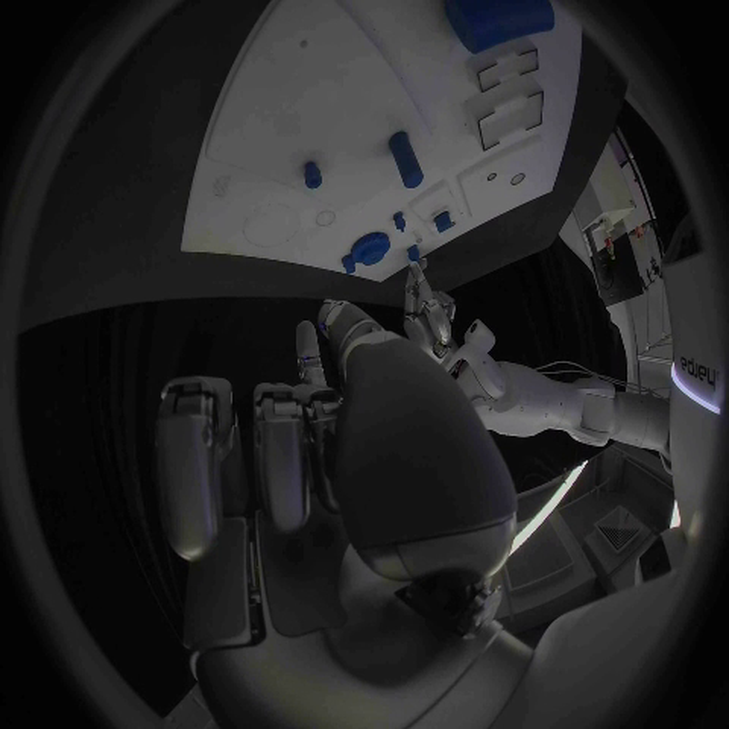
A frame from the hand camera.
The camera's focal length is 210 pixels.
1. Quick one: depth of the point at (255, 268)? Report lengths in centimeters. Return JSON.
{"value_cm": 25.8}
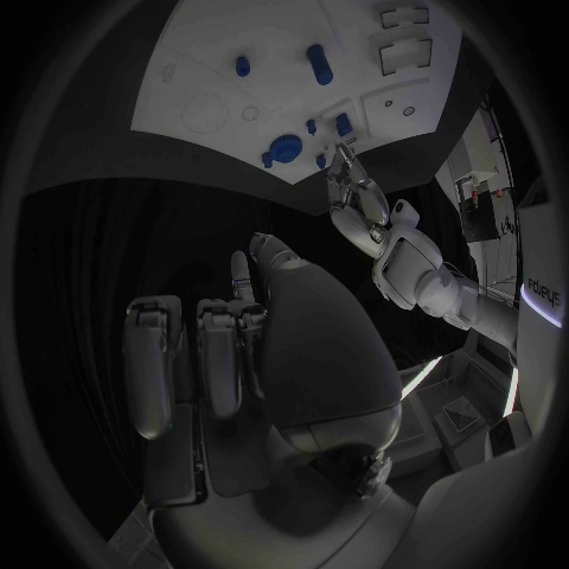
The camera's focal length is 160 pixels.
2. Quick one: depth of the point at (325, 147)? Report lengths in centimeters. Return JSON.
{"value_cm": 26.4}
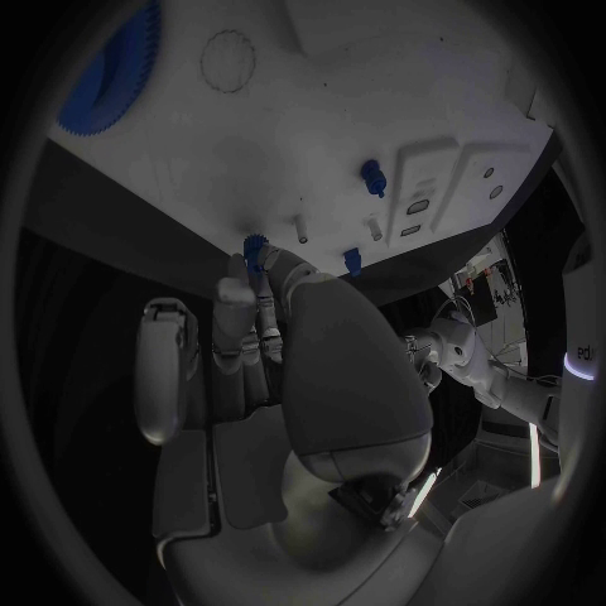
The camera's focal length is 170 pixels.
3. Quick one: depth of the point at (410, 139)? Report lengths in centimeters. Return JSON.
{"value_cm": 7.9}
